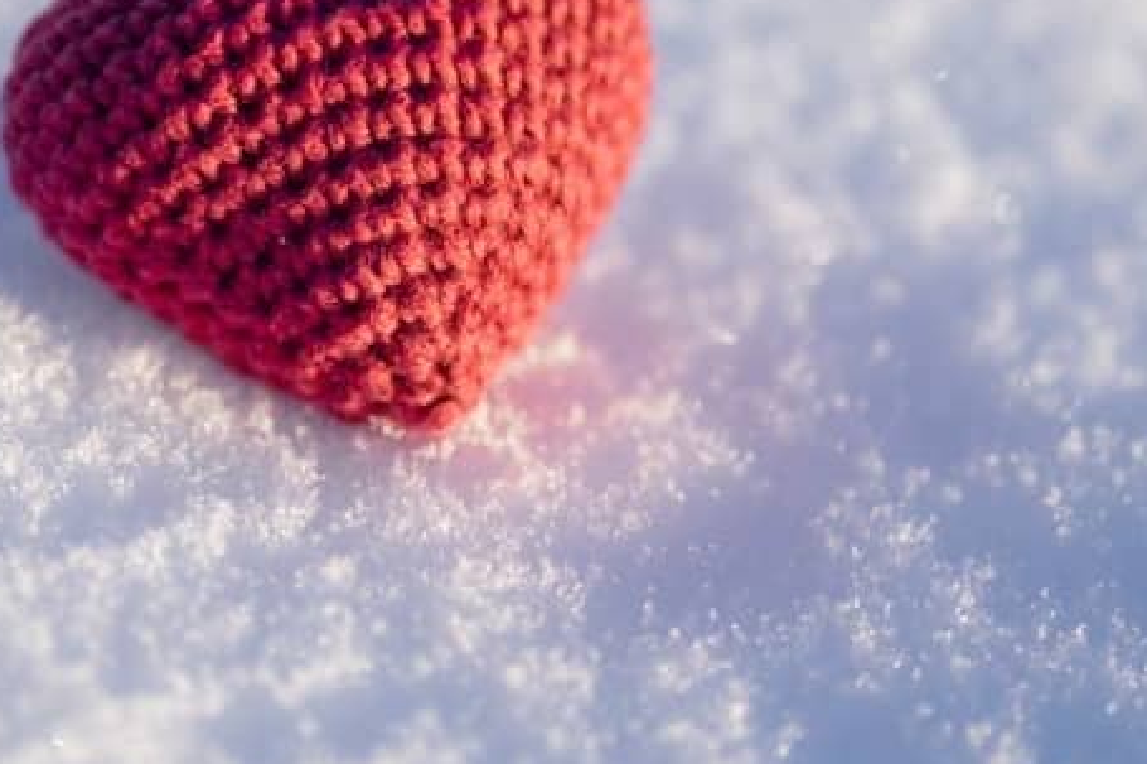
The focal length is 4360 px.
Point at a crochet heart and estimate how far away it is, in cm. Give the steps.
Pixel: (344, 134)
Edges: (11, 175), (646, 97)
Apparent size = √((646 − 11)² + (175 − 97)²) = 640 px
Actual size ≈ 5.7 cm
Distance = focal length × actual size ÷ apparent size = 4360 × 5.7 ÷ 640 = 38.8 cm
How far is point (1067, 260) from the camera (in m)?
0.414
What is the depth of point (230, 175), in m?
0.385
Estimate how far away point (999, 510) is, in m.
0.396
